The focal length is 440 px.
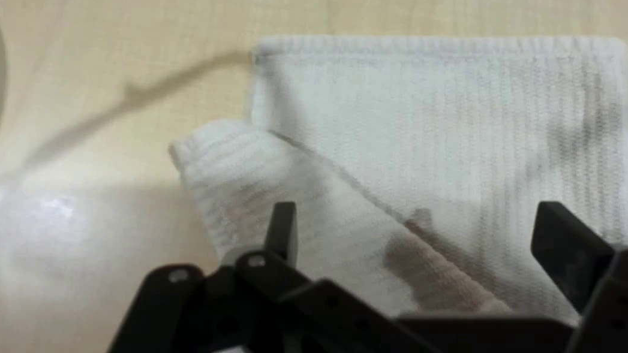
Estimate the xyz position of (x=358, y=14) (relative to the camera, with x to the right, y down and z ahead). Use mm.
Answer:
(26, -97, 260)

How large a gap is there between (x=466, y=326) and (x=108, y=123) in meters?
0.240

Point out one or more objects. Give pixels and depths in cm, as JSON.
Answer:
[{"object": "part-folded towel", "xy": [447, 116], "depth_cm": 24.1}]

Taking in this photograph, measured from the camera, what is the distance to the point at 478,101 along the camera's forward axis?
24.4cm

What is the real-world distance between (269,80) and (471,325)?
0.640ft

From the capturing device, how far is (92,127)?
0.267 meters

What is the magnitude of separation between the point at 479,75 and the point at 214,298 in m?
0.200

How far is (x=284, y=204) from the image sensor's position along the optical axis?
0.153 meters

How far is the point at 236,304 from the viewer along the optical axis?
0.113 metres

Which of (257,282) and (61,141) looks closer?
(257,282)

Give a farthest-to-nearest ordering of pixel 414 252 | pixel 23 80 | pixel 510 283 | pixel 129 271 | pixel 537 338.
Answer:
pixel 23 80
pixel 129 271
pixel 510 283
pixel 414 252
pixel 537 338

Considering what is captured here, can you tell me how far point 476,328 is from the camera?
92mm

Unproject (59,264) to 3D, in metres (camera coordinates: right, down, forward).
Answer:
(-0.143, 0.050, 0.255)

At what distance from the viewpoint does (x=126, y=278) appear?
0.817 ft

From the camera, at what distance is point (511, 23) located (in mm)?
250

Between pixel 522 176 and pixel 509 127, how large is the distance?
0.092 ft

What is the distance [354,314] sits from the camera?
88 mm

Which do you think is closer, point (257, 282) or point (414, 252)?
point (257, 282)
